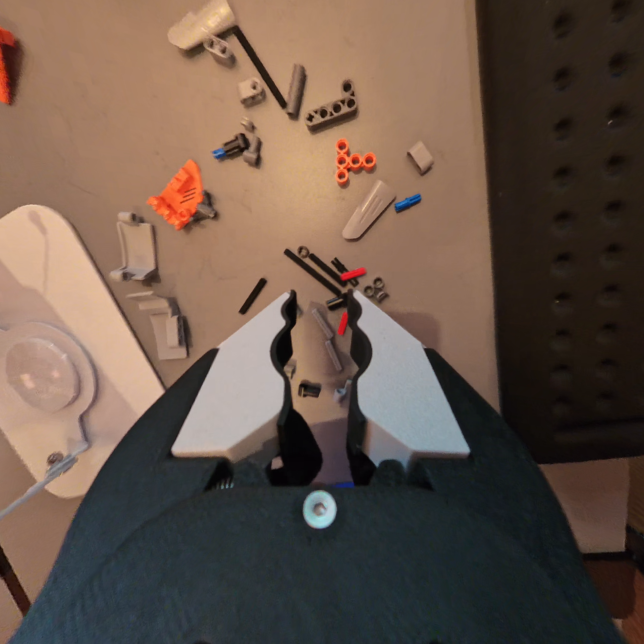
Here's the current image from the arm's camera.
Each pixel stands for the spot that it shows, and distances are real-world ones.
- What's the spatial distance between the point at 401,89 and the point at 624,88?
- 104 mm
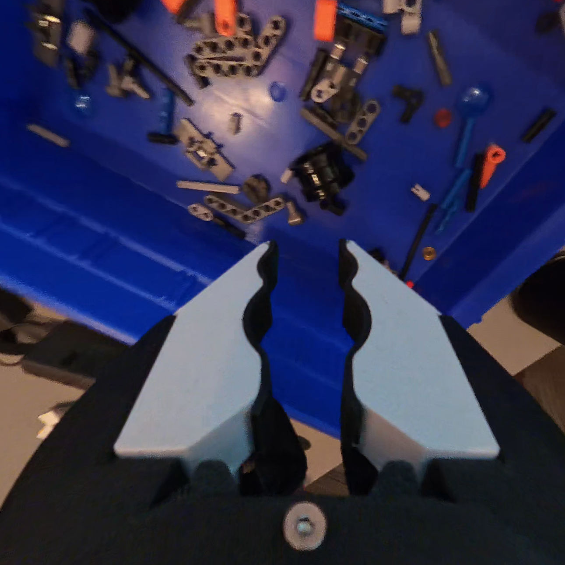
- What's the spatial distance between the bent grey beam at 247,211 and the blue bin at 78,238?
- 91 mm
